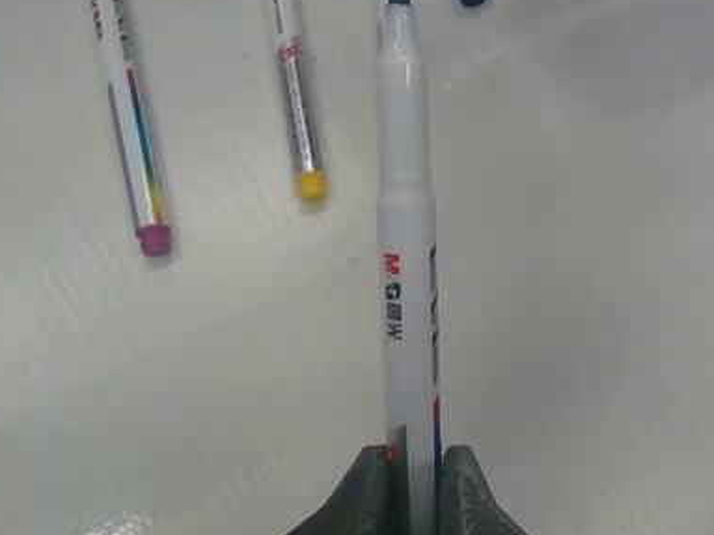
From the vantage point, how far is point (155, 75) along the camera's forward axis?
265mm

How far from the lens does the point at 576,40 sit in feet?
0.956

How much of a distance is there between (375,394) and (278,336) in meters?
0.037

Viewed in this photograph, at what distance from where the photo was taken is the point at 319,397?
0.239 meters

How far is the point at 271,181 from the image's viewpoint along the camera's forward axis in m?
0.259

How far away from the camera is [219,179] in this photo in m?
0.257

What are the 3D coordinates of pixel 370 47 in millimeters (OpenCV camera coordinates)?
(6, -81, 279)

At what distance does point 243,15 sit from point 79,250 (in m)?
0.102

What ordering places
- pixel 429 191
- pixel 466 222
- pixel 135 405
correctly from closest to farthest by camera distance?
pixel 429 191 → pixel 135 405 → pixel 466 222

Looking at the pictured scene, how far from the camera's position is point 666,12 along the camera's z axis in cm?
30.1

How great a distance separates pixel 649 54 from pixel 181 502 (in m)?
0.246

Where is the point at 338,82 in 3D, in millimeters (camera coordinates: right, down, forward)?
(-6, -66, 273)

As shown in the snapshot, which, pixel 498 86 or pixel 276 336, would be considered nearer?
pixel 276 336

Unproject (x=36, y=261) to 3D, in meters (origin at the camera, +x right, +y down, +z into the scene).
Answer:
(-0.099, -0.001, 0.243)

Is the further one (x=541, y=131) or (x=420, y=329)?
(x=541, y=131)

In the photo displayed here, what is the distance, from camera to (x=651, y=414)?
25.0cm

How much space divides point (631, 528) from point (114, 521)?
169 mm

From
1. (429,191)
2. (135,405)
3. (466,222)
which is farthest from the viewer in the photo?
(466,222)

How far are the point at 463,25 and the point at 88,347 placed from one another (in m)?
0.179

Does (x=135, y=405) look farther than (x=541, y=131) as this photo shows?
No

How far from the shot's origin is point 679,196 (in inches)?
10.90

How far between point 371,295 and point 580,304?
3.03 inches

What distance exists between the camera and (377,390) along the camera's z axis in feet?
0.794
